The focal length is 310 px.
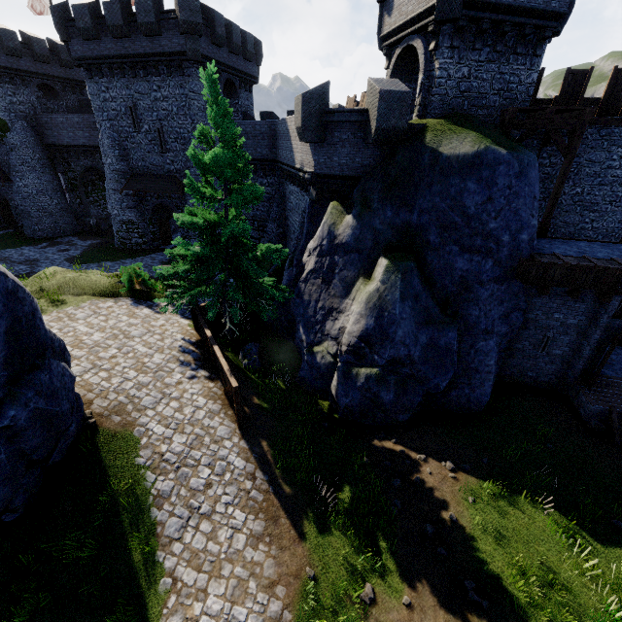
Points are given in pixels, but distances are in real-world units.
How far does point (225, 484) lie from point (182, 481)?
1.25 meters

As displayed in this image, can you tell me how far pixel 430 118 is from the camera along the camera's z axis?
1334 cm

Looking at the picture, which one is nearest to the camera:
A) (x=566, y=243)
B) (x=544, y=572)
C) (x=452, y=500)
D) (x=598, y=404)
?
(x=544, y=572)

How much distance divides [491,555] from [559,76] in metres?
114

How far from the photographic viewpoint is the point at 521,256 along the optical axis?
12039mm

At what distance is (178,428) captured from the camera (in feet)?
33.3

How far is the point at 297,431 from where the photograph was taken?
11.5m

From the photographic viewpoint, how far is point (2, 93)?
1079 inches

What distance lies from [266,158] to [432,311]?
18.8 meters

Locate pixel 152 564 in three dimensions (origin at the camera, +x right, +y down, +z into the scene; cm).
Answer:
(-393, 626, 769)

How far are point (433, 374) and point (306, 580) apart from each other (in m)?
7.57

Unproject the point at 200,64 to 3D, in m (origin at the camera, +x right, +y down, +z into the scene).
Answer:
(-7.90, -17.64, 22.27)

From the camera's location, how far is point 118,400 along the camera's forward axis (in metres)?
10.4

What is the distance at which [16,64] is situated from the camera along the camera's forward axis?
90.7 ft

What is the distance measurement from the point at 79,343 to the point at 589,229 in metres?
25.1

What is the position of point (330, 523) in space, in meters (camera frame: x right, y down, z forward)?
(0.58, 6.15, 9.00)

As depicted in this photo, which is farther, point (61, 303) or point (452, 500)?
point (61, 303)

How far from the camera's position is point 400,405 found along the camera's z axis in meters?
11.9

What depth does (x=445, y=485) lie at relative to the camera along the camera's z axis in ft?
32.8

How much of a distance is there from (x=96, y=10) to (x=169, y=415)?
28490 millimetres

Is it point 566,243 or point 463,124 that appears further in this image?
point 566,243

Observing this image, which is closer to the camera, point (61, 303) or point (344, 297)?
point (344, 297)

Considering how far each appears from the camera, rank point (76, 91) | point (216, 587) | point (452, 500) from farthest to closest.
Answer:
point (76, 91)
point (452, 500)
point (216, 587)
